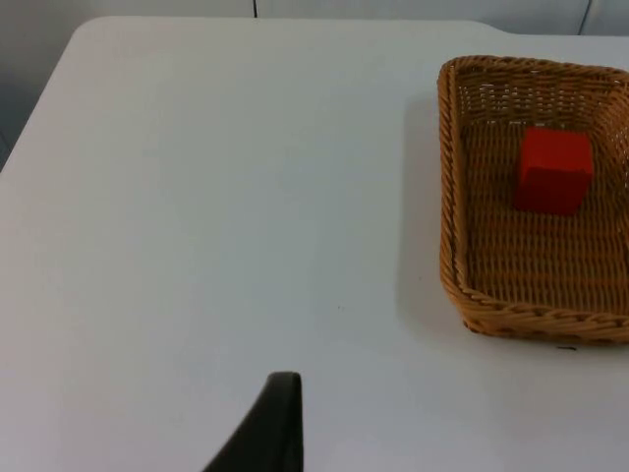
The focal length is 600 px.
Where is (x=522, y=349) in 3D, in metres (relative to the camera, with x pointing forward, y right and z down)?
(0.449, 0.151, 0.076)

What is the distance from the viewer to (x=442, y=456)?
1.302 feet

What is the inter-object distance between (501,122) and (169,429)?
41.6 centimetres

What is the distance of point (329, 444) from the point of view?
15.80 inches

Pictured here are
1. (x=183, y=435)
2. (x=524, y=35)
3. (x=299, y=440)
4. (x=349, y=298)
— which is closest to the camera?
(x=299, y=440)

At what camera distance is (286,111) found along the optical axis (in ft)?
2.06

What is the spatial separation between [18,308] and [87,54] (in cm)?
34.9

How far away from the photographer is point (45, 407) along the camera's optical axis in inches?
16.42

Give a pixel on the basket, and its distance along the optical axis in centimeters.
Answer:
(458, 197), 45.8 centimeters

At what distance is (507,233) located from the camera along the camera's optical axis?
0.50 m

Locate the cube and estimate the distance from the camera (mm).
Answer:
(554, 170), 475 mm

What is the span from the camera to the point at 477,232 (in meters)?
0.50

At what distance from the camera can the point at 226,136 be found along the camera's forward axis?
0.60 meters

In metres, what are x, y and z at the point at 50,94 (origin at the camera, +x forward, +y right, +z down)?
(0.645, -0.284, -0.161)

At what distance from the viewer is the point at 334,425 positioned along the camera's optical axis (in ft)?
1.35

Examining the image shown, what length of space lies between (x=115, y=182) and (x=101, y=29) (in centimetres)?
27.1

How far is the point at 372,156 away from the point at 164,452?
328 millimetres

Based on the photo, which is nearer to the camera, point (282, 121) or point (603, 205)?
point (603, 205)

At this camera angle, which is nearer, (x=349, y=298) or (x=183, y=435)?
(x=183, y=435)
